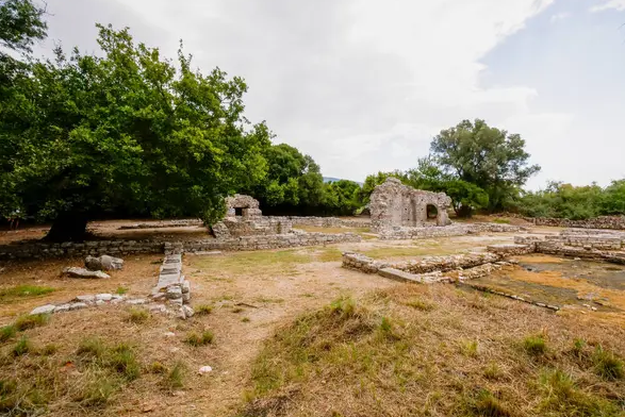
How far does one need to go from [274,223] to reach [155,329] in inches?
575

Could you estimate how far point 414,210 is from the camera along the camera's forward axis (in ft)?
91.3

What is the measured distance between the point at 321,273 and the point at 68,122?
9825 millimetres

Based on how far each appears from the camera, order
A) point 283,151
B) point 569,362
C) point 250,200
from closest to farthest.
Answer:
1. point 569,362
2. point 250,200
3. point 283,151

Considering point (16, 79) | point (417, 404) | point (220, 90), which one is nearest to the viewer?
point (417, 404)

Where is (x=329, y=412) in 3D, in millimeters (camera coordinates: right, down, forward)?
(139, 1694, 2386)

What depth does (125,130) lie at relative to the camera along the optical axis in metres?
9.19

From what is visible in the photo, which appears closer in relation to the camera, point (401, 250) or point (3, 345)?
point (3, 345)

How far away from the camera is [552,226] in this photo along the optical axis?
29.5 metres

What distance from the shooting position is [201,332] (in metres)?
4.24

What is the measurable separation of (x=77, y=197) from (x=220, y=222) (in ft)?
28.6

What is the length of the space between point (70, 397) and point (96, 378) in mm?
252

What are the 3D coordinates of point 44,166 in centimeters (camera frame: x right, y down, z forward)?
(-727, -114, 763)

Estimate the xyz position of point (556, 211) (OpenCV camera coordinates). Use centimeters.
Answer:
(2869, 29, 3390)

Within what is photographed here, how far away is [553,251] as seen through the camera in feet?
41.8

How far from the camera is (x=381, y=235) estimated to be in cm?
1676

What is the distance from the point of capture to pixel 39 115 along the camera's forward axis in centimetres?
892

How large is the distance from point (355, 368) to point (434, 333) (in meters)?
1.13

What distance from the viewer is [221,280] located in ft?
24.3

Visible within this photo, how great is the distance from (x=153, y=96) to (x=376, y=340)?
10447 mm

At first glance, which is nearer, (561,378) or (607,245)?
(561,378)

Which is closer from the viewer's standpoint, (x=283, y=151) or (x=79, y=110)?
(x=79, y=110)

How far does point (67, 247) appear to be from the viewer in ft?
32.4
